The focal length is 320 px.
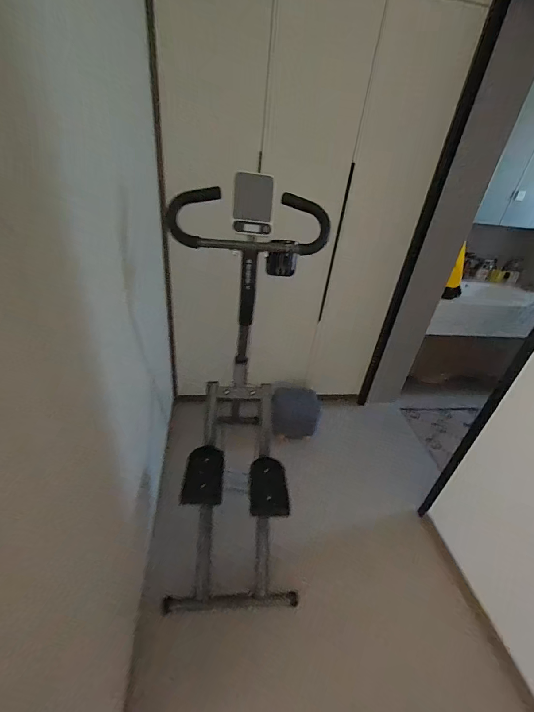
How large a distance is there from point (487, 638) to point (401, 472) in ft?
3.517

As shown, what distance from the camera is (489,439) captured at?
1217 millimetres

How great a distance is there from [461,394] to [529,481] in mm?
1059

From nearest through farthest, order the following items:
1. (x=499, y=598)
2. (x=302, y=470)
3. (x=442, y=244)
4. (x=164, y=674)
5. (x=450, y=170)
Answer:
(x=164, y=674) < (x=499, y=598) < (x=450, y=170) < (x=442, y=244) < (x=302, y=470)

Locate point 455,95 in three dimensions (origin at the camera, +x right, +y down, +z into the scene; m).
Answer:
(0.796, -1.100, 1.356)

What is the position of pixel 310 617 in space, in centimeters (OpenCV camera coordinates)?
(16.6, 99.5, 122.1)

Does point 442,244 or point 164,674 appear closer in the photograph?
point 164,674

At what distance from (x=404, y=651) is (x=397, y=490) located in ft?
3.790

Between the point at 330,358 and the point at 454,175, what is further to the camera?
the point at 330,358

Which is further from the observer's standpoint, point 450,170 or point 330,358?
point 330,358

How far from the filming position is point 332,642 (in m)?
1.182

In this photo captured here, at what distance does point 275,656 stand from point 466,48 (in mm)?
2417

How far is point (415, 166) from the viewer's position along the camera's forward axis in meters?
1.503

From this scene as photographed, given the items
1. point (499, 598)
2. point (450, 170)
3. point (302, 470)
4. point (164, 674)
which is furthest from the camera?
point (302, 470)

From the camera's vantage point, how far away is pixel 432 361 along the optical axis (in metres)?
2.191

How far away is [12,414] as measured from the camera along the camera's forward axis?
0.471 metres

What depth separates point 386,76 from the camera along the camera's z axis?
1316 mm

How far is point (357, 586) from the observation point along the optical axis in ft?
4.129

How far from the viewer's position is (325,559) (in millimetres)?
1302

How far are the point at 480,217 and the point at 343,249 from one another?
1.361 meters

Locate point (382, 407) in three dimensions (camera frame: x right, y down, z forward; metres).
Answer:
(0.807, 0.359, 2.234)

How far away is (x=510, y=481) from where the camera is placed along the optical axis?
1163 millimetres

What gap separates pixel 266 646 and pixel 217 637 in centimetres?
18.0
